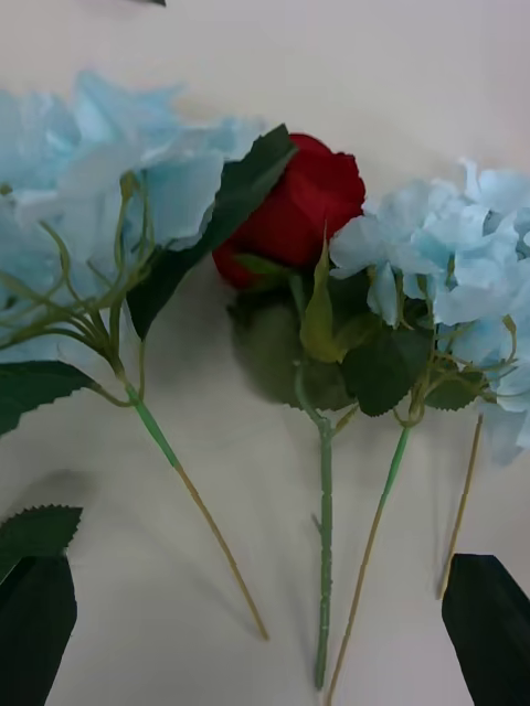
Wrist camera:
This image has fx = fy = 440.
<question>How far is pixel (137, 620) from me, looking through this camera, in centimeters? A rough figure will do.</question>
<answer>roughly 23cm</answer>
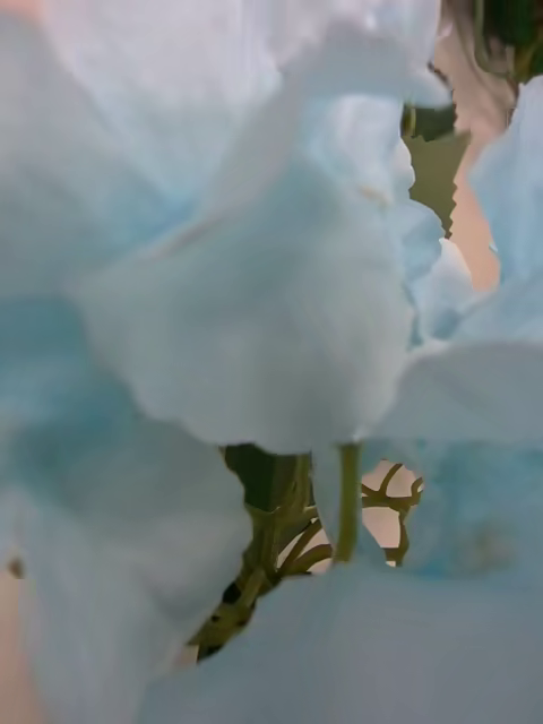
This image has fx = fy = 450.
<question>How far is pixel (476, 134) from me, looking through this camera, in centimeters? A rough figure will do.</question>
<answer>roughly 30cm</answer>
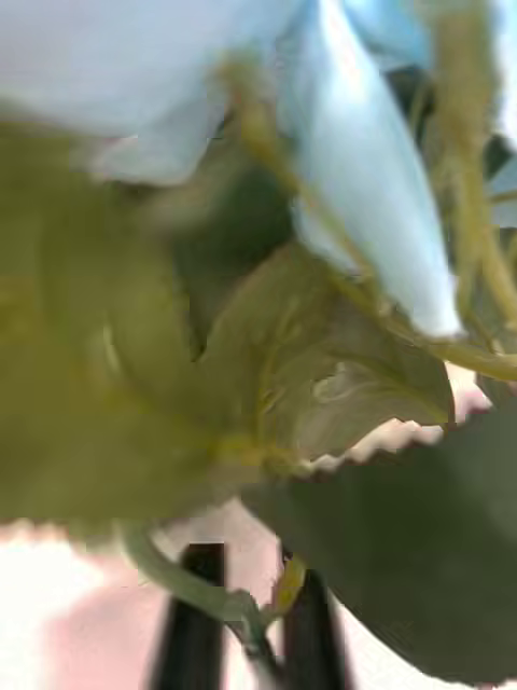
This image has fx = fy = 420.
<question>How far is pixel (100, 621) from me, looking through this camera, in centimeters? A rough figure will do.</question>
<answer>roughly 10cm</answer>
